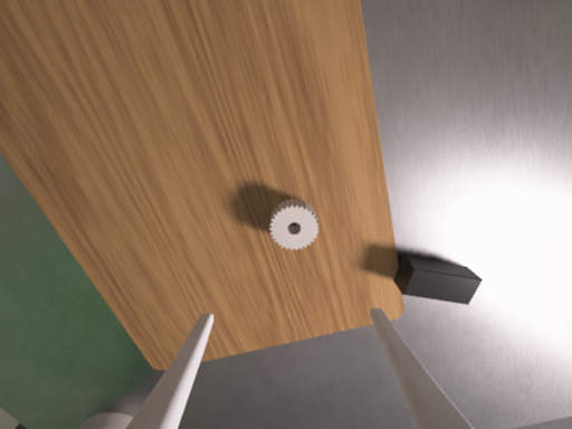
**Question:** Can you estimate how far the gear near [294, 231] is from the point at [560, 278]? Give it in meters.
**Answer:** about 0.270 m

**Question:** Is the point at [149, 358] more than 0.1 m from where the picture was taken?
**Answer:** yep

**Question:** Say how far the point at [32, 212] is from the block near [437, 280]. Give it in meters.
**Answer:** about 0.355 m

**Question:** Who's farther from the camera here, the point at [560, 278] or the gear near [294, 231]?
**Answer:** the point at [560, 278]

**Question:** distance camera the block near [437, 280]
Give it in meters.
**Answer:** about 0.221 m

